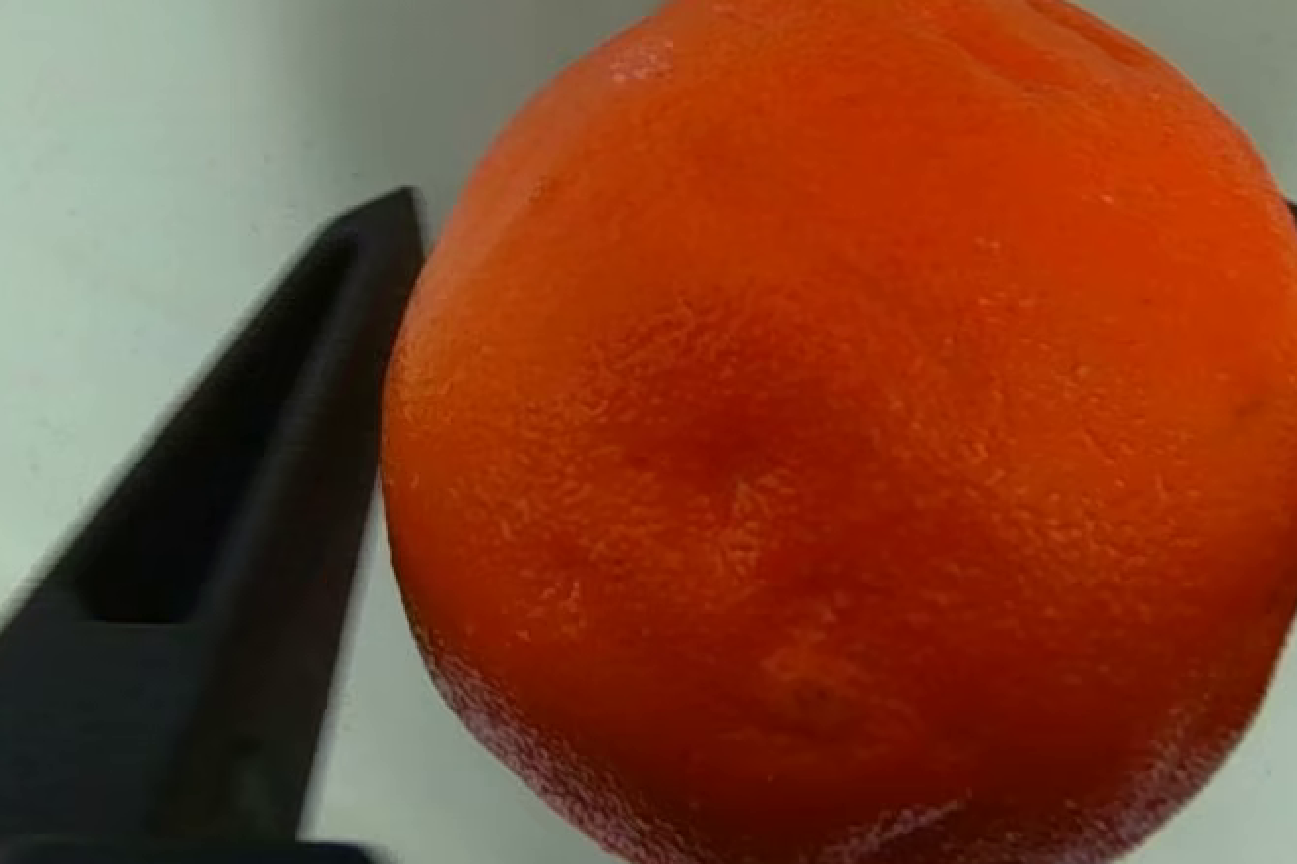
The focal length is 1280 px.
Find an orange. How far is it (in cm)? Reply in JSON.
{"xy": [861, 420], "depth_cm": 6.7}
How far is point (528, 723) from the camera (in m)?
0.075
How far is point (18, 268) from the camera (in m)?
0.148
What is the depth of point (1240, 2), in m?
0.134
